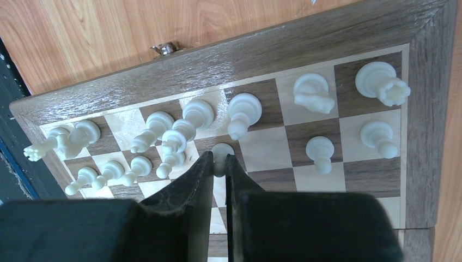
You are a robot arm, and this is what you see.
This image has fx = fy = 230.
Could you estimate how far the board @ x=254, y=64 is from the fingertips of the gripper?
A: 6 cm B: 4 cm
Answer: A
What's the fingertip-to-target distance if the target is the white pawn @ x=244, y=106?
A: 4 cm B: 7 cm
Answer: A
